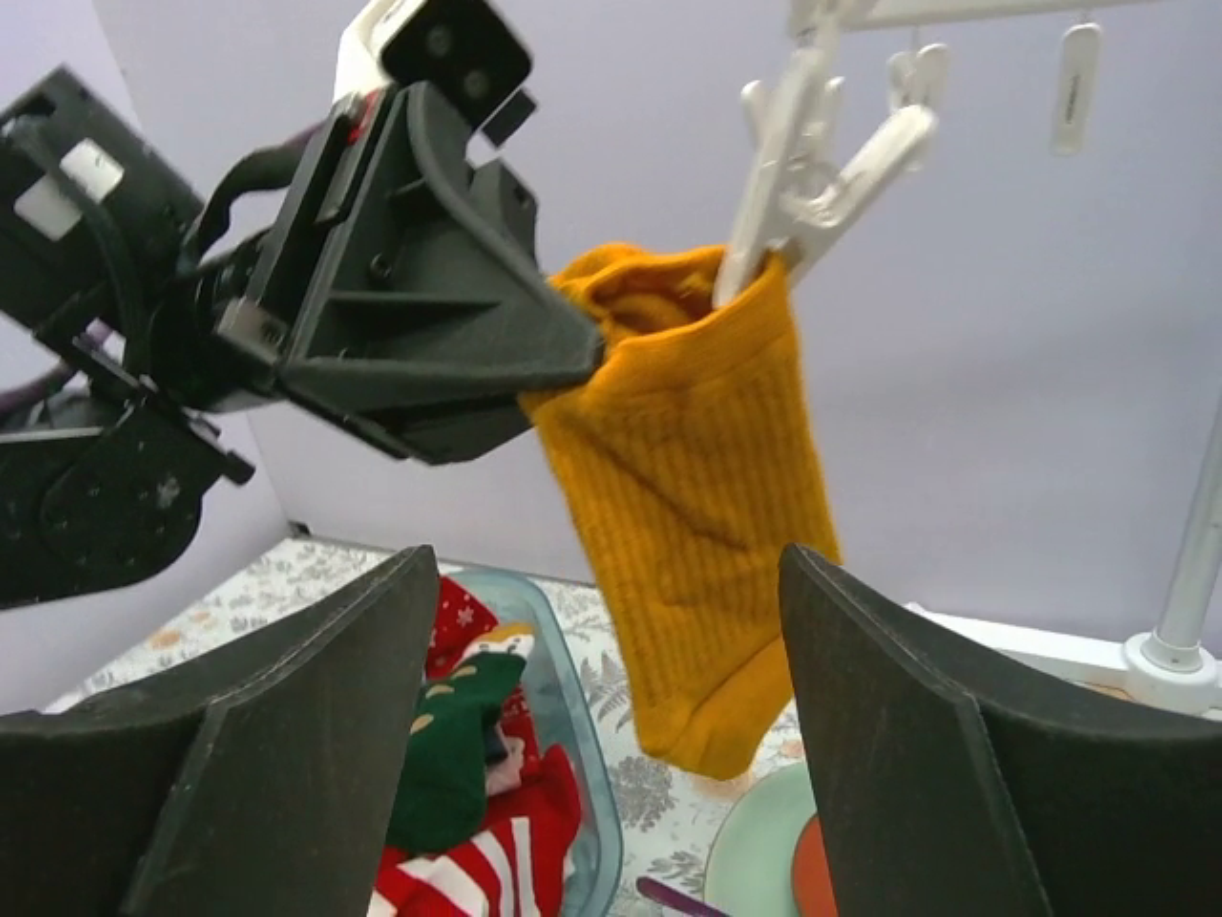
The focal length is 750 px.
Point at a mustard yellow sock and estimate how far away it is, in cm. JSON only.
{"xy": [680, 453], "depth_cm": 15.9}
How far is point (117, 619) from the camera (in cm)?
76.5
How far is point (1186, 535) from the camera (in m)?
0.49
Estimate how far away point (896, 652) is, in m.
0.09
